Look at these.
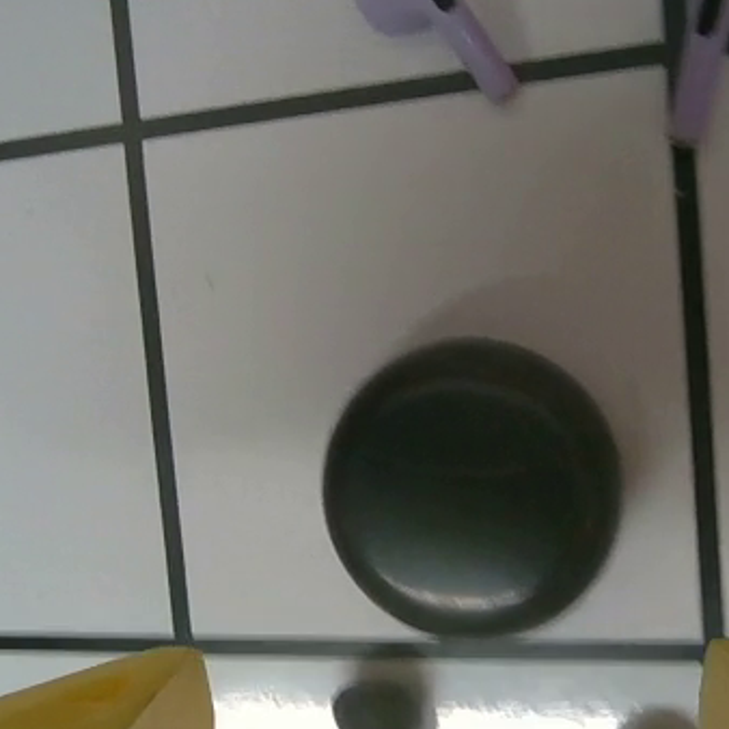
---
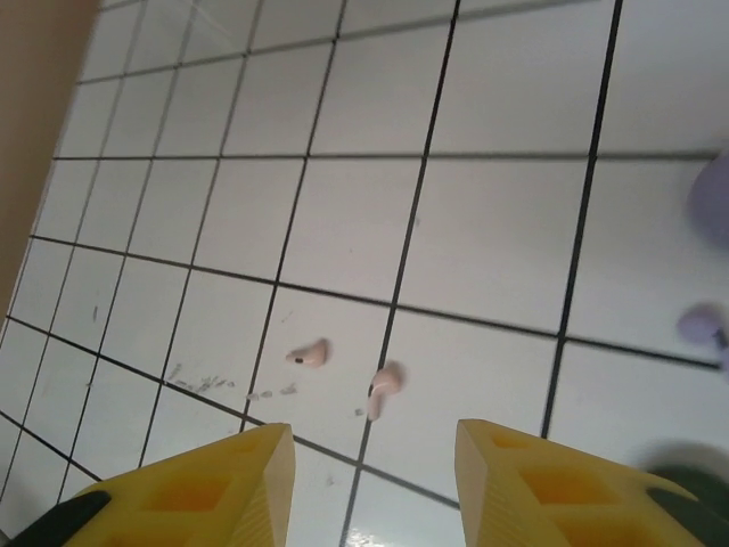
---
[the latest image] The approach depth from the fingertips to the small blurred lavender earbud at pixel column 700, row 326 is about 10.5 cm.
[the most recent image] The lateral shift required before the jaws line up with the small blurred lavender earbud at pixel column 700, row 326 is 15.1 cm right.
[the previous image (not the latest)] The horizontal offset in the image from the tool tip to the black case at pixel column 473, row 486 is 0.4 cm right.
